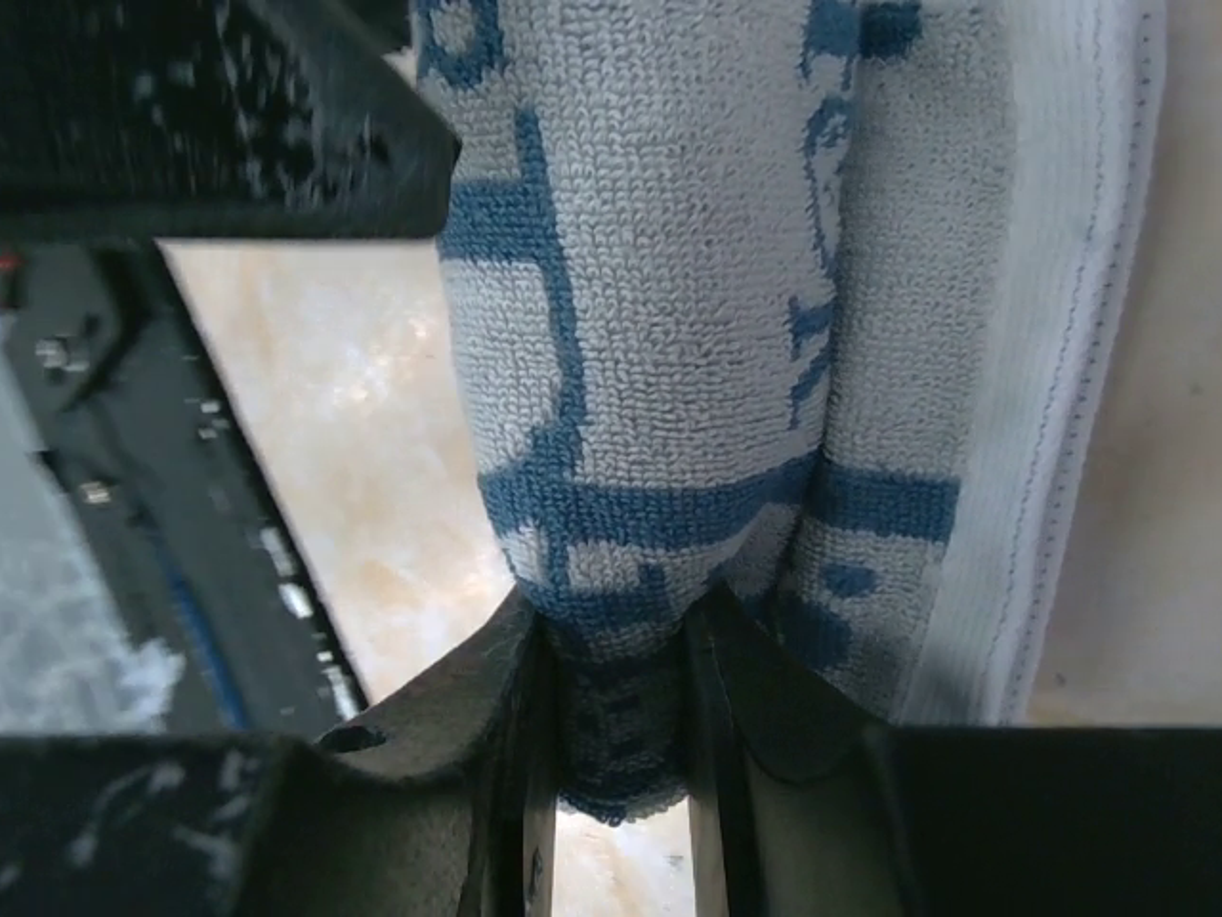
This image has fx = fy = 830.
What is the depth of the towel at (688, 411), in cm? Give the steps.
True size ≈ 8.1 cm
Endpoints: (466, 411), (1091, 411)
Size in the image = 1091 - 466 = 625 px
Depth = focal length × true size / size in the image = 830 × 8.1 / 625 = 10.8 cm
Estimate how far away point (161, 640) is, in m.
0.290
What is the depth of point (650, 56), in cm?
8.7
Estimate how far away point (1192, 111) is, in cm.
10.6
